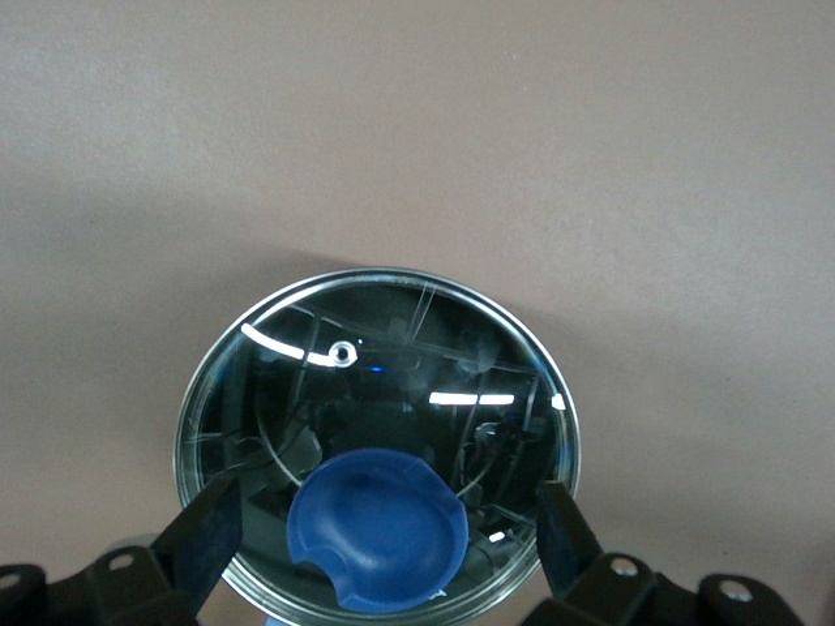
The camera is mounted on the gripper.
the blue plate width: 0.058 m
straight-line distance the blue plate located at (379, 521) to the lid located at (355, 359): 0.084 m
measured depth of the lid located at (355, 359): 0.236 m
